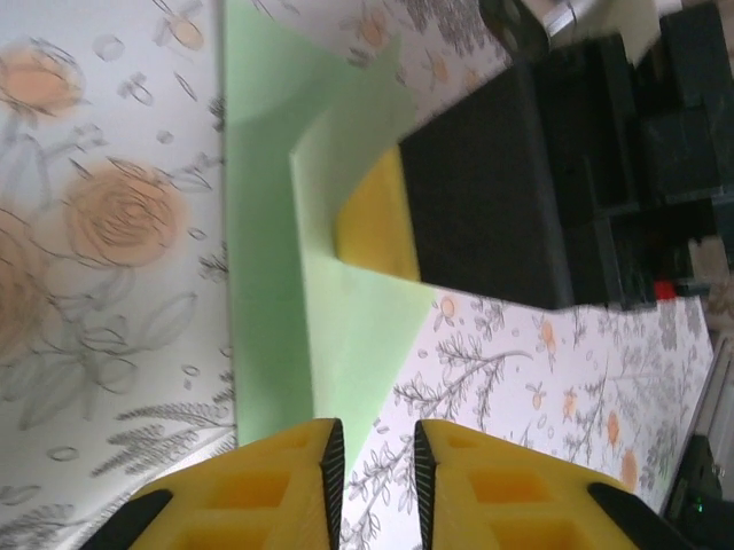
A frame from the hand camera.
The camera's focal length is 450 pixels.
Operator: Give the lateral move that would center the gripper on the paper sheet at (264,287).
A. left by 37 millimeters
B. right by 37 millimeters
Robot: A.
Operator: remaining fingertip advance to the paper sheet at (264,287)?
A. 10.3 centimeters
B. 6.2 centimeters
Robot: B.
